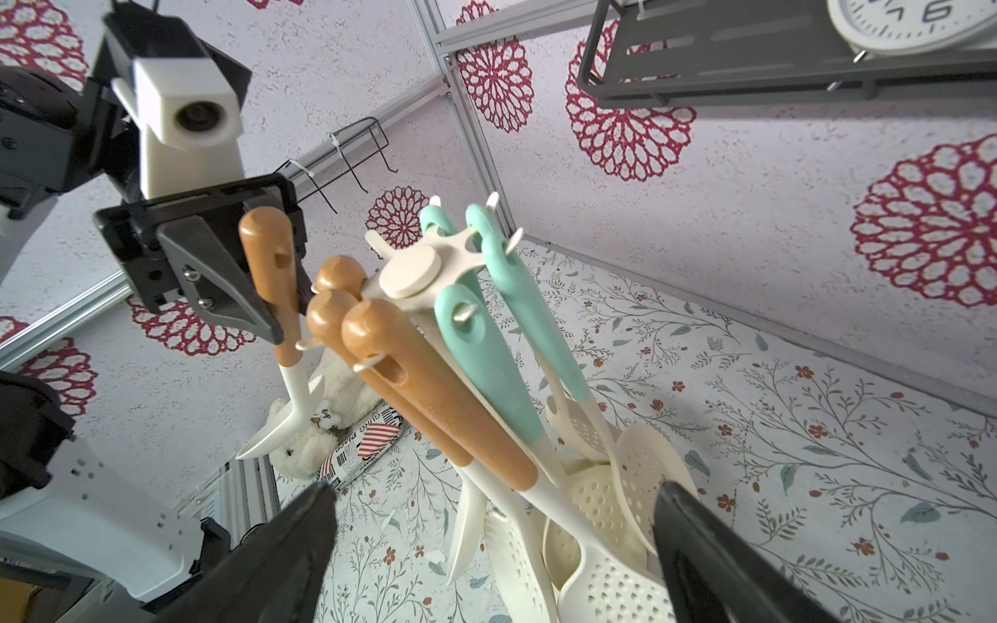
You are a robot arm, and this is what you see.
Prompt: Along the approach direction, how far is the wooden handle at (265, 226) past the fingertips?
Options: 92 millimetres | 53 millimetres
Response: 92 millimetres

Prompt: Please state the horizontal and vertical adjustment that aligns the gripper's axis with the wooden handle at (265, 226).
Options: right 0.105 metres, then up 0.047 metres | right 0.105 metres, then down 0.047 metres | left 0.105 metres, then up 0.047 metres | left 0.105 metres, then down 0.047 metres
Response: left 0.105 metres, then up 0.047 metres

